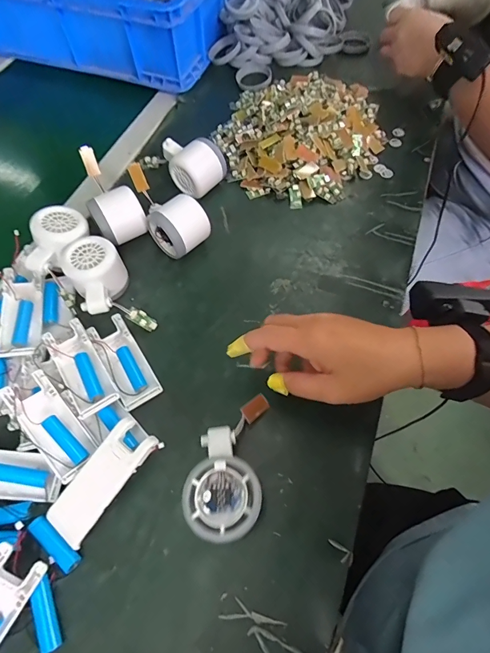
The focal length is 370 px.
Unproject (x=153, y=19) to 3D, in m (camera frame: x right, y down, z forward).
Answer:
(-0.126, -0.425, 0.508)

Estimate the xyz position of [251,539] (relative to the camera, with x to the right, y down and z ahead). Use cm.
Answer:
(0.5, 17.7, 30.5)

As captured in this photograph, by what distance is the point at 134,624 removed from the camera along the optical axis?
0.284 metres

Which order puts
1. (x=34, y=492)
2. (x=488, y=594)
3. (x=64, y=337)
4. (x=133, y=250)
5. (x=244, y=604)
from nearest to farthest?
(x=488, y=594)
(x=244, y=604)
(x=34, y=492)
(x=64, y=337)
(x=133, y=250)

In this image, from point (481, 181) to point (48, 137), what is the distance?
836 millimetres

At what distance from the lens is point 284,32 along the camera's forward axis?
24.24 inches

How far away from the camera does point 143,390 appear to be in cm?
36.2

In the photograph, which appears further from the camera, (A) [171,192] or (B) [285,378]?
(A) [171,192]

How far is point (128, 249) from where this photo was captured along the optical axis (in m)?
0.449

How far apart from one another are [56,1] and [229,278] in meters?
0.513

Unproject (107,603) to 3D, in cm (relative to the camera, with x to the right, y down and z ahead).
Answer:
(-10.8, 21.8, 28.9)

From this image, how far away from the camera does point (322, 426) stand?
0.342 m

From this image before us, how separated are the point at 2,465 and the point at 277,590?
0.254 meters

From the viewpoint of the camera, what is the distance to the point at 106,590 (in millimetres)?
293

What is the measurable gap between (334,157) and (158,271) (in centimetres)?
28.3

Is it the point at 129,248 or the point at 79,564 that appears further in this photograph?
the point at 129,248

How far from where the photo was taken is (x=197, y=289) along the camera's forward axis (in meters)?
0.426

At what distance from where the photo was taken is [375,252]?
0.442m

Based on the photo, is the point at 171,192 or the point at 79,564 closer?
the point at 79,564

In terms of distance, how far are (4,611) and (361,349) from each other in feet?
1.082

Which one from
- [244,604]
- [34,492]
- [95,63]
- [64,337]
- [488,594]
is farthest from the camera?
[95,63]

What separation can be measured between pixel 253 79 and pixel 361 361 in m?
0.560

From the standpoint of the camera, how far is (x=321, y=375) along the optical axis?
0.975 feet
